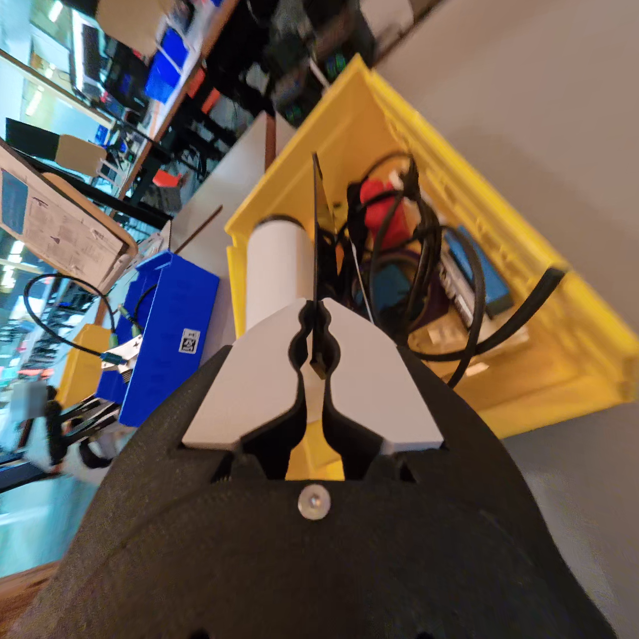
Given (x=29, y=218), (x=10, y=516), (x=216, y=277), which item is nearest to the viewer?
(x=216, y=277)

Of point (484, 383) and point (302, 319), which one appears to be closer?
point (302, 319)

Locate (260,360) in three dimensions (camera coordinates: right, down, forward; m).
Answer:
(-0.019, 0.013, 0.088)

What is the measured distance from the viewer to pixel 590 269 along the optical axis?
17.7cm

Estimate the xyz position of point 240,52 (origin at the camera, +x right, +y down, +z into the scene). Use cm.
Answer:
(-40.9, -137.5, 138.2)

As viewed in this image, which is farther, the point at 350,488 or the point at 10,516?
the point at 10,516

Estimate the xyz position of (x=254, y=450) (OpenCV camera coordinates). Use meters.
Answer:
(-0.016, 0.032, 0.065)

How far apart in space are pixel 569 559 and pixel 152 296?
698mm

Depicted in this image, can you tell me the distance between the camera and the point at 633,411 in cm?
15.1

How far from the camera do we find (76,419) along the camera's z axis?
71.1 cm

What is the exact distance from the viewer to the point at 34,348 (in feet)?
14.415

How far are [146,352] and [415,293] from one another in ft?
1.337

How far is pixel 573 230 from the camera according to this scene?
7.37 inches

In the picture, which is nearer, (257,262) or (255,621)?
(255,621)

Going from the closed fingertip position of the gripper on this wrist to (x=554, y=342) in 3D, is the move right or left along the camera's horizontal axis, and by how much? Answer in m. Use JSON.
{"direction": "right", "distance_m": 0.142}

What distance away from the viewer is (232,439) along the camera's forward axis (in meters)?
0.065

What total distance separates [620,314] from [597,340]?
94 mm

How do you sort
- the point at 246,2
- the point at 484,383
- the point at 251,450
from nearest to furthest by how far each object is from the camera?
the point at 251,450 < the point at 484,383 < the point at 246,2

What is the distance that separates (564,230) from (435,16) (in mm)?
325

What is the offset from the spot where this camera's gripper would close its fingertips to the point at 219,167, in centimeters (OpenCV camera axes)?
(-25.5, -37.9, 54.0)

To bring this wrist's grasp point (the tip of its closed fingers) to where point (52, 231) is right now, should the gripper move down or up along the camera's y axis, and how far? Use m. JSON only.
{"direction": "up", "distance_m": 0.224}

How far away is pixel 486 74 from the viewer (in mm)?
257

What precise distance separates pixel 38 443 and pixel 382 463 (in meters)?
2.224

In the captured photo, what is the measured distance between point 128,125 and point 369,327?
2143 millimetres

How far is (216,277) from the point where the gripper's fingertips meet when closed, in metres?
0.424

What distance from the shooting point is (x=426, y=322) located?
211mm

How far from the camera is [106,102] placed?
346.1cm
